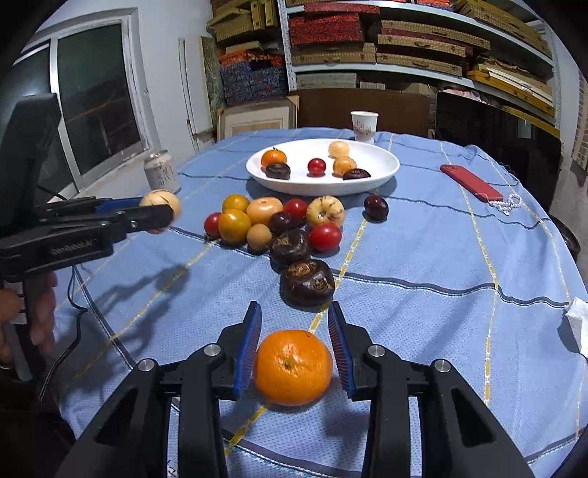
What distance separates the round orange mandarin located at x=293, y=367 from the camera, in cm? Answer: 10.0 cm
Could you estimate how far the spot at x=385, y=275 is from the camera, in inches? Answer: 7.7 in
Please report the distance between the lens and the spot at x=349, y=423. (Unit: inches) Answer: 4.0 in
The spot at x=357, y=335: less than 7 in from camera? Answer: yep
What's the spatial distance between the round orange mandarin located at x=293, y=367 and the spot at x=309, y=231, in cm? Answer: 17.2 cm
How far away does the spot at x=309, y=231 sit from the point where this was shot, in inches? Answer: 9.9 in
